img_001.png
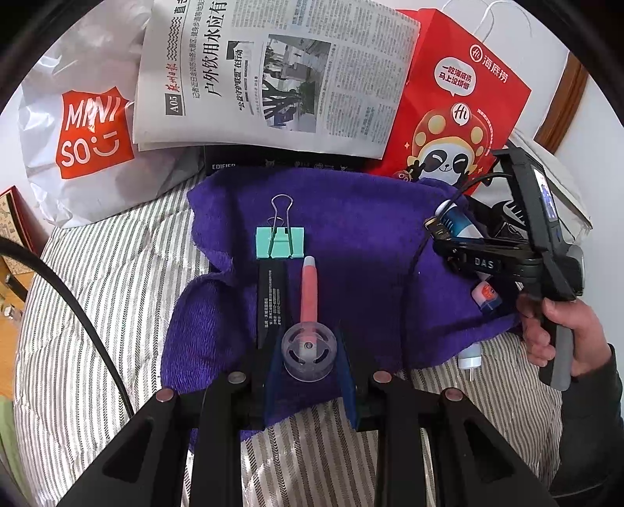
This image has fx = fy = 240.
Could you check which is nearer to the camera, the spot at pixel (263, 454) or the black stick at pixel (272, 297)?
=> It's the spot at pixel (263, 454).
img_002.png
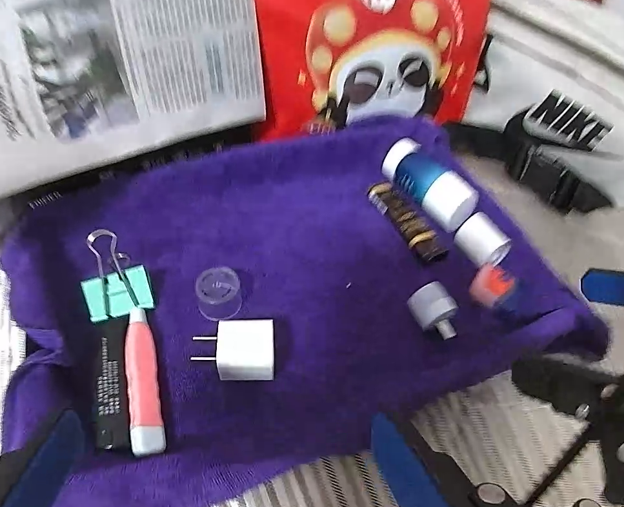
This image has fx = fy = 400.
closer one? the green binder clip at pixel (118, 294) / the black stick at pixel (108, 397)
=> Going with the black stick.
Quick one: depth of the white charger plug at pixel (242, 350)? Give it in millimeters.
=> 187 millimeters, roughly.
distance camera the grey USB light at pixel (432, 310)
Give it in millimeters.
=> 223 millimeters or so.
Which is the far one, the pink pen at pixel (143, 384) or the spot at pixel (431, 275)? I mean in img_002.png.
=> The spot at pixel (431, 275) is more distant.
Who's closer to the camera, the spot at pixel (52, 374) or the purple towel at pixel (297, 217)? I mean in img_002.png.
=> It's the spot at pixel (52, 374).
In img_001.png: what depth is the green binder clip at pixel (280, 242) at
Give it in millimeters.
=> About 203 millimeters.
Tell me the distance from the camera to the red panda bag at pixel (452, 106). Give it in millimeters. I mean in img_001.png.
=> 211 millimeters from the camera.
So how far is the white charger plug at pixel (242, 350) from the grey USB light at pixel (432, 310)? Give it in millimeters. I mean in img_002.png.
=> Somewhere around 112 millimeters.
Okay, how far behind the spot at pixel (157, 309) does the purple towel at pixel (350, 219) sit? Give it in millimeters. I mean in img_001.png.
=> The purple towel at pixel (350, 219) is 94 millimeters farther back.
